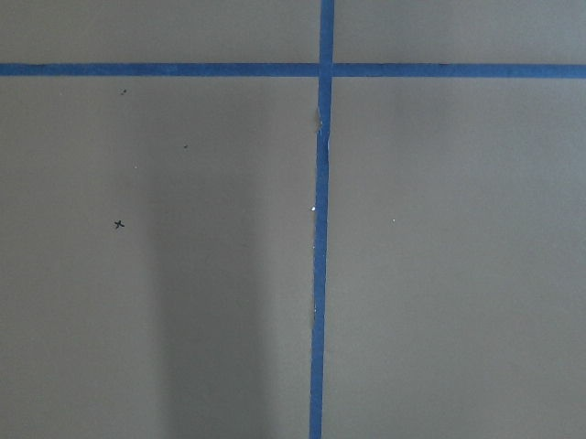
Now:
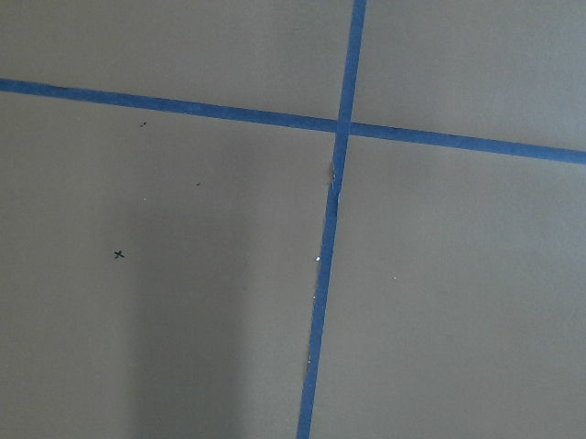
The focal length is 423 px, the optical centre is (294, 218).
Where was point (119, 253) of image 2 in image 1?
[119, 223]
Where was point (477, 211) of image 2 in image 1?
[475, 142]
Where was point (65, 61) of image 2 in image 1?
[38, 37]
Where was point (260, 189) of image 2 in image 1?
[248, 145]
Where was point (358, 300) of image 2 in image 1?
[358, 246]
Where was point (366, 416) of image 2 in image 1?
[377, 357]
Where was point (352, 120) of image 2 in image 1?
[334, 61]
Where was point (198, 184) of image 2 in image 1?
[185, 146]
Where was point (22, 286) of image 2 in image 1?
[35, 264]
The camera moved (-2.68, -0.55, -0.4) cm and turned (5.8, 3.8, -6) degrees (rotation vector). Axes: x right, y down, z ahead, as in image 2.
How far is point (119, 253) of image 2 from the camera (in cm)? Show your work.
Same point in image 1: (119, 223)
Lens distortion: small
Without the rotation = (119, 223) rotated by (-5.8, -3.8, 6) degrees = (83, 246)
Parallax in x = 83 - 119 = -36 px
Pixels from centre = 83 - 294 = -211 px
Depth = (focal length * move right - pixels from centre * move ahead) / parallax = (423 * (-2.68) - (-211) * (-0.4)) / (-36) = (-1133.64 - 84.4) / (-36) = -1218.04 / (-36) = 33.8 cm
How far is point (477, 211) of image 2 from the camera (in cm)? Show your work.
Same point in image 1: (475, 142)
Lens distortion: small
Without the rotation = (475, 142) rotated by (-5.8, -3.8, 6) degrees = (445, 204)
Parallax in x = 445 - 477 = -32 px
Pixels from centre = 445 - 294 = 151 px
Depth = (focal length * move right - pixels from centre * move ahead) / parallax = (423 * (-2.68) - 151 * (-0.4)) / (-32) = (-1133.64 - (-60.4)) / (-32) = -1073.24 / (-32) = 33.5 cm
